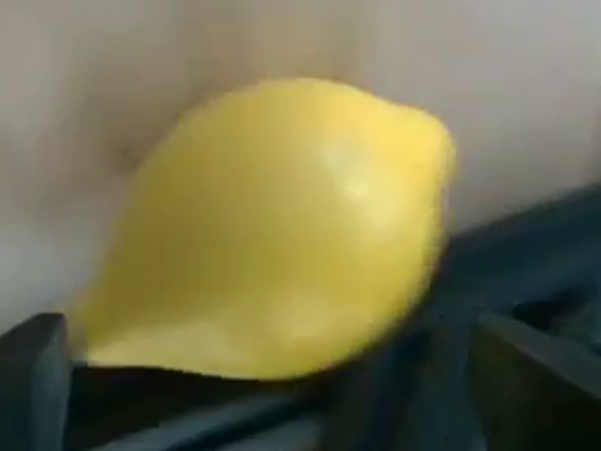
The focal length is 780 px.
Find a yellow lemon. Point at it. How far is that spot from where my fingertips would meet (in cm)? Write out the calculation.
Where the fingertips would meet: at (292, 346), depth ≈ 10.9 cm
Yellow lemon: at (269, 231), depth ≈ 10.9 cm
Ahead = object depth - fingertip depth = 10.9 - 10.9 = 0.0 cm
Right of the fingertips ≈ -0.3 cm
Down from the fingertips ≈ -1.6 cm
Distance = √(ahead² + right² + down²) = √(0.0² + (-0.3)² + (-1.6)²) = 1.6 cm
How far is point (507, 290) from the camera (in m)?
0.147
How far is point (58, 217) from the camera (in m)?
0.132
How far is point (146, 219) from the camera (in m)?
0.115
